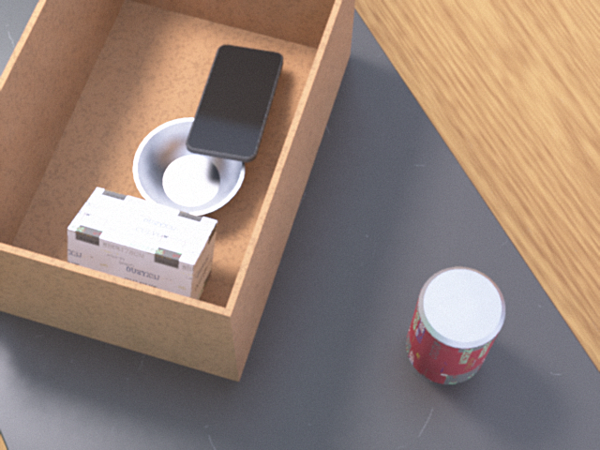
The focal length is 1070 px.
The Euclidean distance from the box seen at (x=143, y=243) to the bowl seen at (x=184, y=172) measures fourteen centimetres.
Measured in 3D, the distance from the phone seen at (x=235, y=103) to the can seen at (x=455, y=324) is thirty-three centimetres.
The box seen at (x=143, y=243) appears at a camera distance of ninety-five centimetres.
